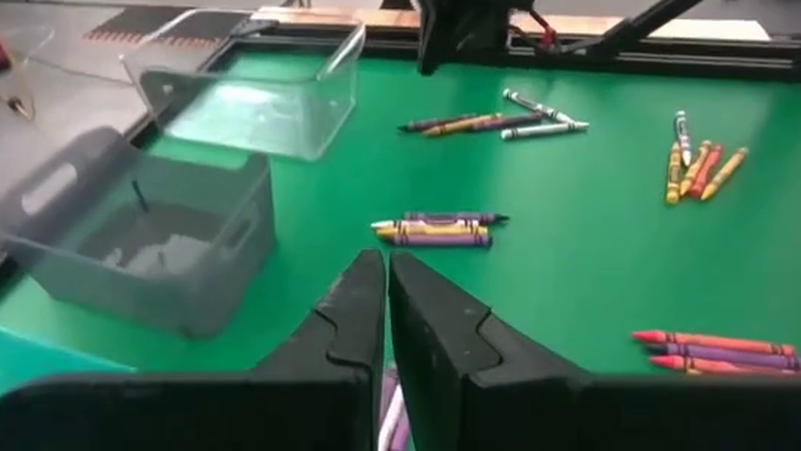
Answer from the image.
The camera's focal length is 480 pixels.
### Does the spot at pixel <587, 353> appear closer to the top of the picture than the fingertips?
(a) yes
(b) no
b

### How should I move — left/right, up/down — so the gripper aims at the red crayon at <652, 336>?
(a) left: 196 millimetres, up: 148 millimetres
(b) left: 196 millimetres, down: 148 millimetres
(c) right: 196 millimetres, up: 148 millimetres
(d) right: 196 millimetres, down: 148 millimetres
d

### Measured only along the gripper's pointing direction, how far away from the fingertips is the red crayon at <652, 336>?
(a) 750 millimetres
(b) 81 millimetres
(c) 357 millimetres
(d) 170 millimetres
d

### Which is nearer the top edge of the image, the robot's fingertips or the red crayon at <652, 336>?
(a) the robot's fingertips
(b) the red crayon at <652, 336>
a

